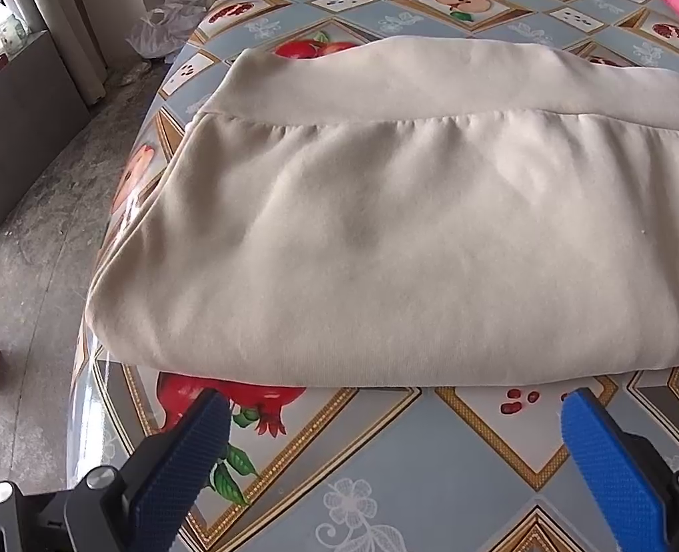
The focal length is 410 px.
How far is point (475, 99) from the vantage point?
223 mm

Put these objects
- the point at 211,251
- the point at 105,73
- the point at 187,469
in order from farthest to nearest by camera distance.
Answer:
the point at 105,73, the point at 211,251, the point at 187,469

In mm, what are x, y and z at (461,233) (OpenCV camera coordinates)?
(57, -20, 187)

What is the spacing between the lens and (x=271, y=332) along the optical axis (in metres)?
0.165

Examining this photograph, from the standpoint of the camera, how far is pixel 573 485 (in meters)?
0.144

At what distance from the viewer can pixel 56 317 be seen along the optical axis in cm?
79.4

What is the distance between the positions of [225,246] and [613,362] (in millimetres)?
193

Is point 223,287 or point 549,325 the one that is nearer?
point 549,325

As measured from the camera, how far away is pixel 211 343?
0.547 feet

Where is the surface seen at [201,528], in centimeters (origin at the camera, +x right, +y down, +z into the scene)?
(-6.7, 11.5, 15.6)

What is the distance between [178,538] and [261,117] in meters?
0.245

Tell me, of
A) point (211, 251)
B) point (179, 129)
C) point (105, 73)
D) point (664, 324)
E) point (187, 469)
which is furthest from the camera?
point (105, 73)

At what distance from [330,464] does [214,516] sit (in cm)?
6.1

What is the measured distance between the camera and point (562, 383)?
169 millimetres

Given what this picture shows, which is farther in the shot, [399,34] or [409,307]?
[399,34]

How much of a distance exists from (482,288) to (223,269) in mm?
120

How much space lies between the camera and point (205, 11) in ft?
4.084

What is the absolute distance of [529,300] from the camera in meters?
0.158

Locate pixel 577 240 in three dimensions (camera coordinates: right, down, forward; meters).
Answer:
(0.109, -0.017, 0.166)

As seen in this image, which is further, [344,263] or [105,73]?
[105,73]

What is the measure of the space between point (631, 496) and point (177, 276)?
0.196 metres

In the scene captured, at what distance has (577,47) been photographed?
13.11 inches

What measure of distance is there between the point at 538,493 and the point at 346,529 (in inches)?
3.36
